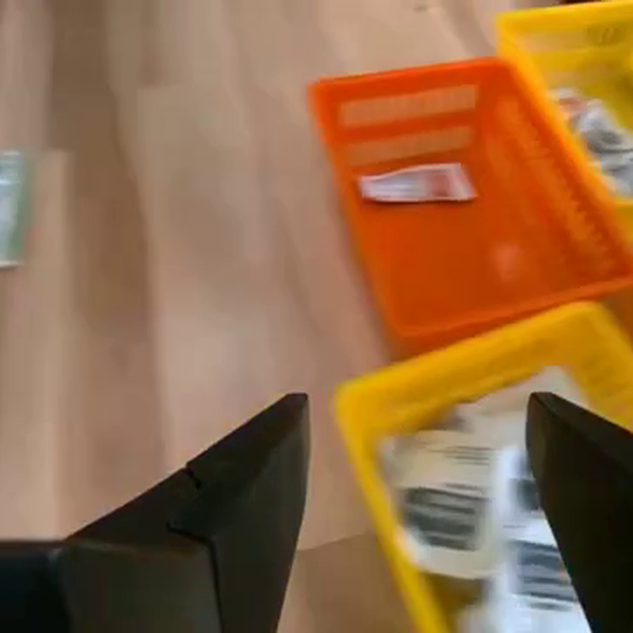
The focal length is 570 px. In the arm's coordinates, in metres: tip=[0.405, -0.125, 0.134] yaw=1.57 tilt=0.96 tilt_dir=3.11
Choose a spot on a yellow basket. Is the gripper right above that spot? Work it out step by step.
Yellow basket: at (391, 401)
Spot straight below the gripper: (394, 530)
Gap right in the image ≈ 0.001 m
Gap up in the image ≈ 0.051 m
Image right, in the arm's axes = (cos(yaw), sin(yaw)) = (cos(1.57), sin(1.57)) = (0.001, 1.000)
Image up, in the arm's axes = (-sin(yaw), cos(yaw)) = (-1.000, 0.001)
Move = gap right × image right + gap up × image up = 0.001 × (0.001, 1.000) + 0.051 × (-1.000, 0.001) = (-0.051, 0.001) m
Goal = tip + move = (0.405, -0.125) + (-0.051, 0.001) = (0.354, -0.124) m
Distance to move = √((-0.051)² + 0.001²) = 0.051 m
Lined up (within 0.02 m)? 0.051 ≥ 0.02, so no
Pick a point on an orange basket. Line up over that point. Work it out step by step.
Orange basket: at (477, 262)
Spot straight below the gripper: (394, 530)
Gap right in the image ≈ 0.052 m
Gap up in the image ≈ 0.151 m
Image right, in the arm's axes = (cos(yaw), sin(yaw)) = (cos(1.57), sin(1.57)) = (0.001, 1.000)
Image up, in the arm's axes = (-sin(yaw), cos(yaw)) = (-1.000, 0.001)
Move = gap right × image right + gap up × image up = 0.052 × (0.001, 1.000) + 0.151 × (-1.000, 0.001) = (-0.151, 0.052) m
Goal = tip + move = (0.405, -0.125) + (-0.151, 0.052) = (0.254, -0.073) m
Distance to move = √((-0.151)² + 0.052²) = 0.160 m
Lined up already (within 0.02 m)? 0.160 ≥ 0.02, so no
